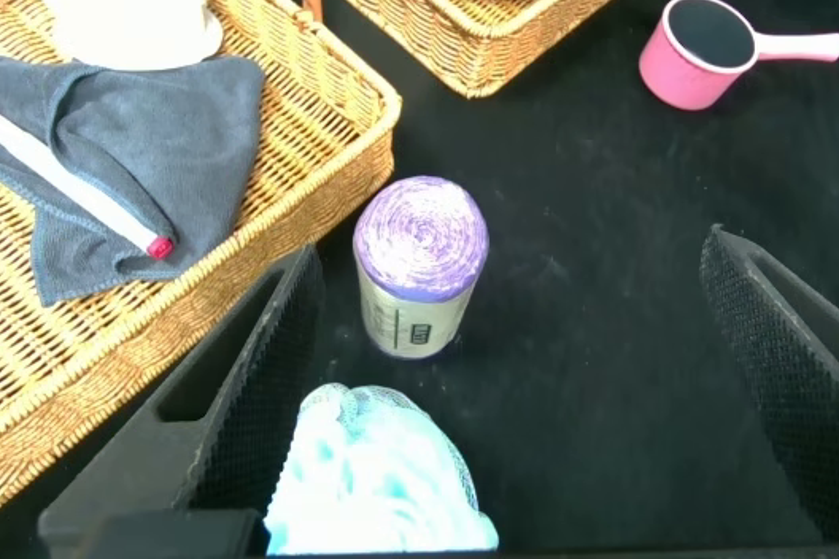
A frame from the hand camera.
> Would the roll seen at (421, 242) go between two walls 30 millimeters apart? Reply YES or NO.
NO.
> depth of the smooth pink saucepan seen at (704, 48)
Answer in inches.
17.6 inches.
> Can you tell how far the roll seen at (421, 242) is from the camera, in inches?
9.3 inches.
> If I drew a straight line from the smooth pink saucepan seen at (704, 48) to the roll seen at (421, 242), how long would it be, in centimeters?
36.1 centimeters.
